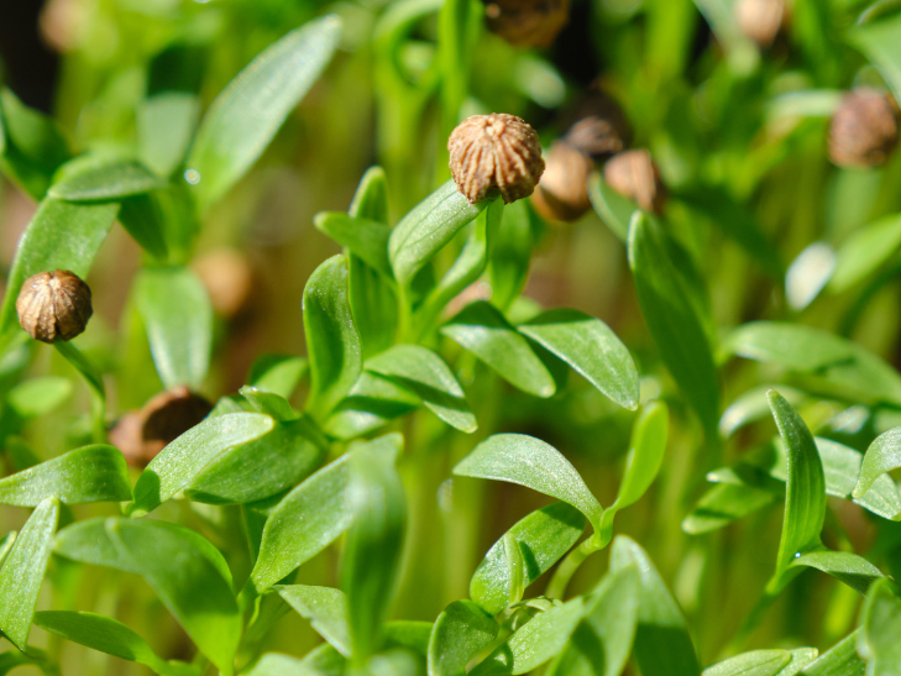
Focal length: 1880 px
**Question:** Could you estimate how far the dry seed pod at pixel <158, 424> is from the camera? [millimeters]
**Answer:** approx. 87 mm

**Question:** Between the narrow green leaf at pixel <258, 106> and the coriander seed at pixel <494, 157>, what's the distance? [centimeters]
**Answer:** approx. 2 cm

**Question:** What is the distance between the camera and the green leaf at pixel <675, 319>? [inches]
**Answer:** approx. 3 in

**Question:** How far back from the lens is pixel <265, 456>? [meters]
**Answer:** approx. 0.08 m

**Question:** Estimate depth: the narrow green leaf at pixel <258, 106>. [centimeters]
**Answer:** approx. 9 cm

